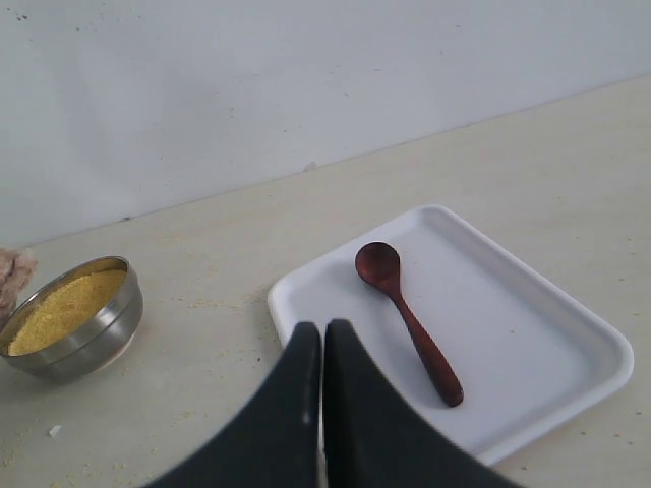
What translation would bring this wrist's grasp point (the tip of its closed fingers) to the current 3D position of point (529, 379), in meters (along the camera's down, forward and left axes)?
(0.068, 0.202, -0.132)

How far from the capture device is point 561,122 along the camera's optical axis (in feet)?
1.884

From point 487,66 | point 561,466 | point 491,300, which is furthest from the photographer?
point 487,66

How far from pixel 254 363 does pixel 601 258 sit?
11.34 inches

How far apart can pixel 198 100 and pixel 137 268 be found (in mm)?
239

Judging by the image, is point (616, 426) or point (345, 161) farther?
point (345, 161)

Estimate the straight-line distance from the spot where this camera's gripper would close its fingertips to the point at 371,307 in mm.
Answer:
315

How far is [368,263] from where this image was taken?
0.455 m

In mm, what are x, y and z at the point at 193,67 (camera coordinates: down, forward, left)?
(-202, 655, 169)

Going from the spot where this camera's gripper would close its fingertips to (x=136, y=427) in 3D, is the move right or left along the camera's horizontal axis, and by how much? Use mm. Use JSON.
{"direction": "left", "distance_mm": 153}

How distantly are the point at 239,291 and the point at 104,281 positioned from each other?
0.511 ft

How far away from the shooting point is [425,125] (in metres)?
0.656

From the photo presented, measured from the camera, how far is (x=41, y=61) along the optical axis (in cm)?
67.9

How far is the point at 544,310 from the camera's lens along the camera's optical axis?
36.0cm

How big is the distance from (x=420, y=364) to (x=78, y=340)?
0.305m

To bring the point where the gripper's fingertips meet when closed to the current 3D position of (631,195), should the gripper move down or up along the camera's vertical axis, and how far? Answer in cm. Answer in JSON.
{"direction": "up", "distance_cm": 5.5}

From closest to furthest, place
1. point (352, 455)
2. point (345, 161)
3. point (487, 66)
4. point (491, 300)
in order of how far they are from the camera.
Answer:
point (352, 455)
point (491, 300)
point (487, 66)
point (345, 161)

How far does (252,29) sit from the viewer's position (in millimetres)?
617

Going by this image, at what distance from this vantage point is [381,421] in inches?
3.00

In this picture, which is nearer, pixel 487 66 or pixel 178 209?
pixel 487 66

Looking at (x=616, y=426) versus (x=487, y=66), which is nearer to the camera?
(x=616, y=426)

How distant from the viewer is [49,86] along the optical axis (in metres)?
0.699

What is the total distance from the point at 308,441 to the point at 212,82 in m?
0.647

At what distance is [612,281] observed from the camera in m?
0.362

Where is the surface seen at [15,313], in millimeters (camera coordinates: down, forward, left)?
(95, 527, 320)

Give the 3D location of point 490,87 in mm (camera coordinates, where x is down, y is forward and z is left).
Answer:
(-165, 617, -204)

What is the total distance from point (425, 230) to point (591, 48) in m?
0.301
